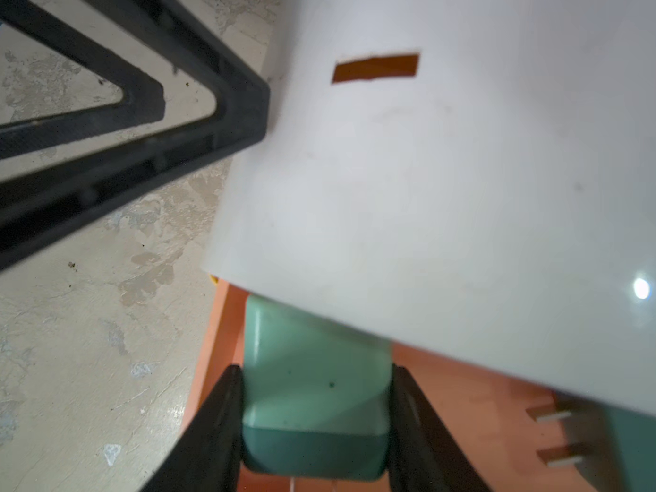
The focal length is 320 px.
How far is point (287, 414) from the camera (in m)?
0.083
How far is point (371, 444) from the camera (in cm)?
8.2
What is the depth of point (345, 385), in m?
0.084
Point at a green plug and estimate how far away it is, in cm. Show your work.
Pixel: (313, 396)
Opposite edges: (243, 384), (389, 393)
Size in the image = √((389 − 243)² + (393 − 384)²) = 146 px
Real size ≈ 3.9 cm
Depth = focal length × real size / size in the image = 320 × 3.9 / 146 = 8.5 cm
